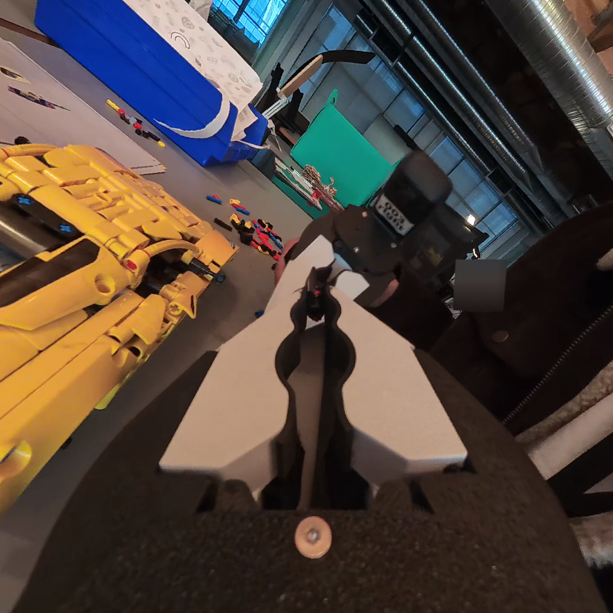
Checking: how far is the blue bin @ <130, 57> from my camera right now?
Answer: About 45.1 centimeters
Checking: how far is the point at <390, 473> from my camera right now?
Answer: About 6.4 centimeters
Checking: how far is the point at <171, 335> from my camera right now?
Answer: About 21.8 centimeters
